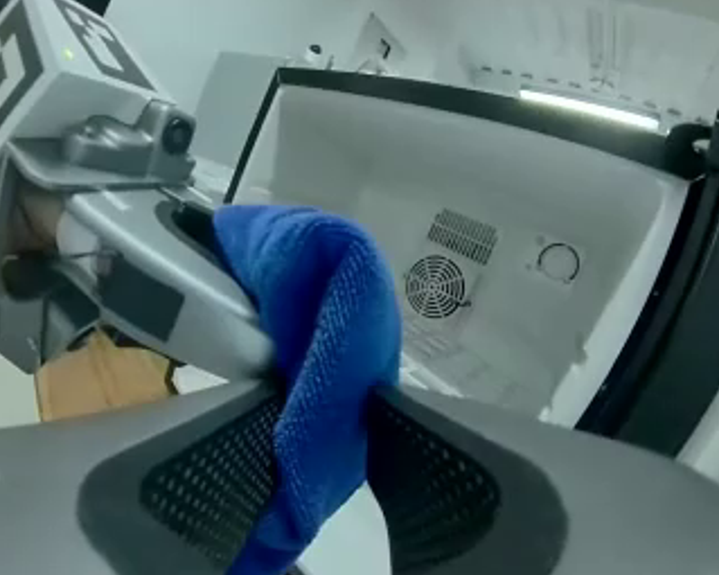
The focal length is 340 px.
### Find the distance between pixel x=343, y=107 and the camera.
Roughly 29.5 centimetres.

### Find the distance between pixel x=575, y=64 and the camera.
Roughly 227.9 centimetres.

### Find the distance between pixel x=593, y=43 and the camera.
Roughly 192.6 centimetres.

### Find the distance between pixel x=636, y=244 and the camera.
Roughly 18.0 centimetres.

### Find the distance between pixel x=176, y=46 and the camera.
Roughly 117.5 centimetres.

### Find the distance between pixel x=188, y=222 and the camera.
Roughly 13.4 centimetres.

